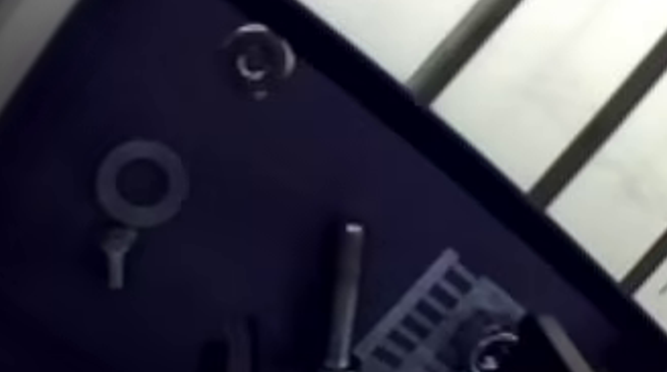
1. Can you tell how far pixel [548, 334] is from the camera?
about 6.4 inches
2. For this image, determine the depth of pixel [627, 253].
about 9.3 inches
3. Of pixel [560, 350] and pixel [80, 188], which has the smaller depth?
pixel [560, 350]
